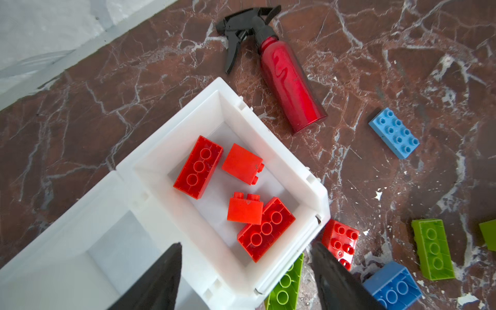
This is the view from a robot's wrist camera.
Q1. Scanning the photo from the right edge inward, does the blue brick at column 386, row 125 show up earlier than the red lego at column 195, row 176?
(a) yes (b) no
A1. (a) yes

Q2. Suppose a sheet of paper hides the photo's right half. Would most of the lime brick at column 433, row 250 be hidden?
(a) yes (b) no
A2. (a) yes

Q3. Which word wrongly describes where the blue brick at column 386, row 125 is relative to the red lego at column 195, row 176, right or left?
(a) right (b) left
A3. (b) left

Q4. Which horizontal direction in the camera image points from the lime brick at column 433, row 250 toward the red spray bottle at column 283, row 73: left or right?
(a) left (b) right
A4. (a) left

